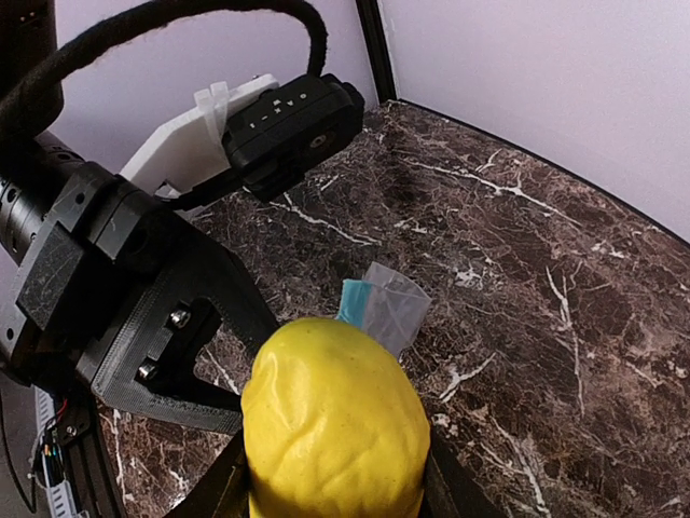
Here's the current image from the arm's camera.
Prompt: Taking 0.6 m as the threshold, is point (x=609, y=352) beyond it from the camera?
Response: No

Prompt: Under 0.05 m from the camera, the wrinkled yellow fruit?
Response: No

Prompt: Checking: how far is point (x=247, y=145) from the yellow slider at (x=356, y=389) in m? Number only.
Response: Not visible

